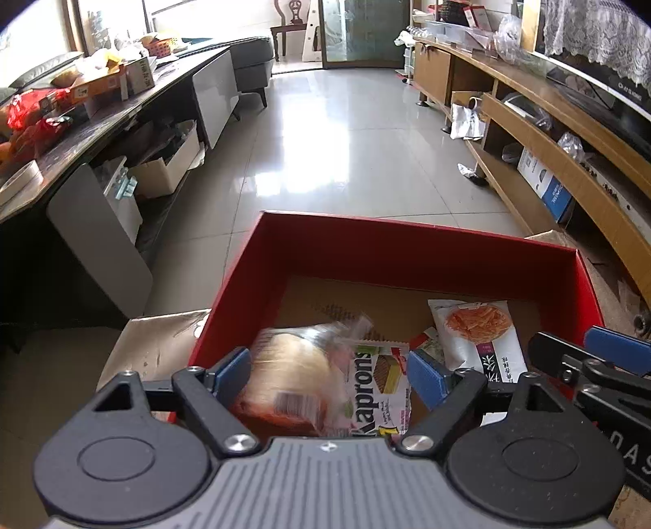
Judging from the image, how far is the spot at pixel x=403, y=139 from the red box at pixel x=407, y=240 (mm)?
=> 970 mm
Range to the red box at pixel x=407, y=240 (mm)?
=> 224 mm
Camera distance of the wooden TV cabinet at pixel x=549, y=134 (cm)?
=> 45.2 cm
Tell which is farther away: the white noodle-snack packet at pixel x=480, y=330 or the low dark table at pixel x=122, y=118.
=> the low dark table
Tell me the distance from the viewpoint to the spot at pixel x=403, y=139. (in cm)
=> 102.1 cm
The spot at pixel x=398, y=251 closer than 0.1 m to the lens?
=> no
